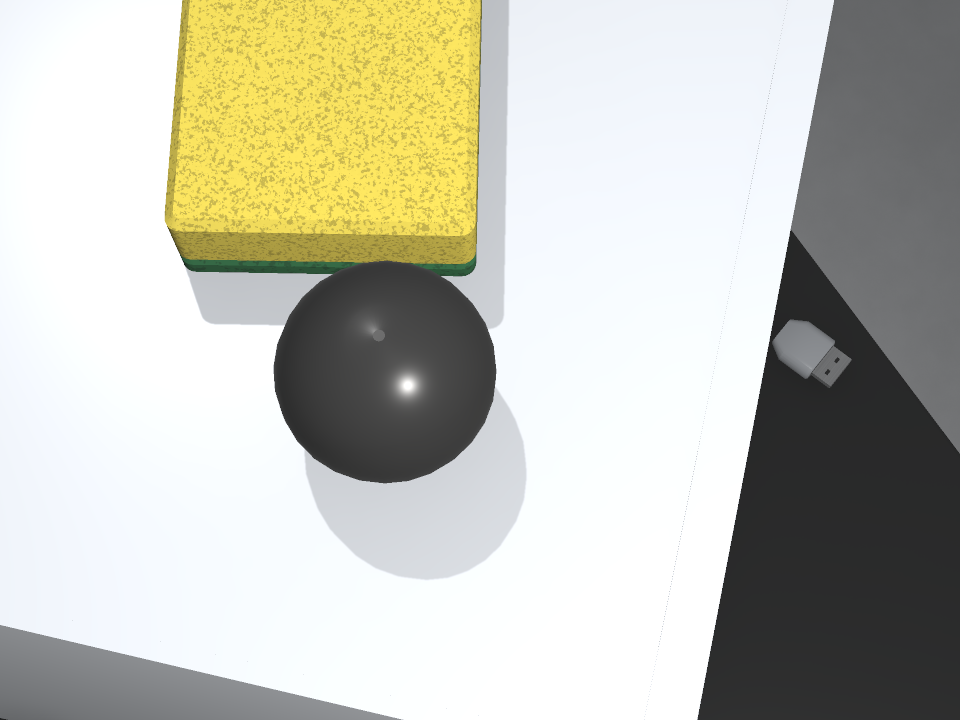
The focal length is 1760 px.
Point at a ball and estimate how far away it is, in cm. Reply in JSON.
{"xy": [385, 372], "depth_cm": 31.7}
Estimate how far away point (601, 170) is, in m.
0.376
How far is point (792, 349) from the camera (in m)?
0.675
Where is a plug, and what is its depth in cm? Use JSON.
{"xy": [810, 352], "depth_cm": 67.5}
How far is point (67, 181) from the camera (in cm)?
37.5
